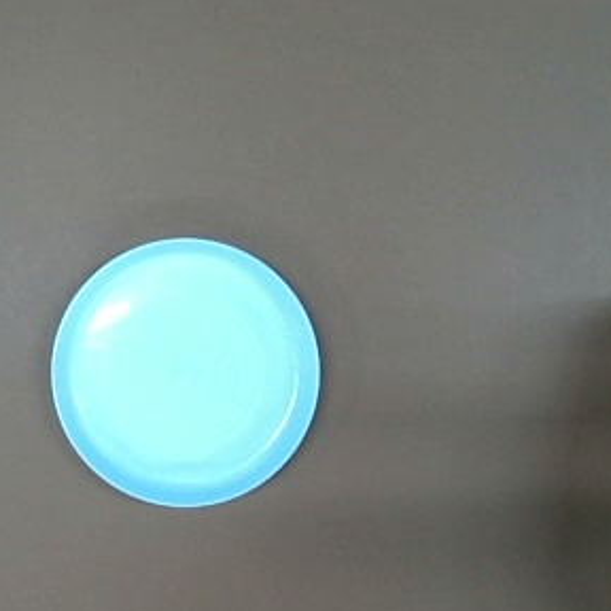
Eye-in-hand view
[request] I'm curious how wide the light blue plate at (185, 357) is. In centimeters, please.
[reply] 18.5 cm.
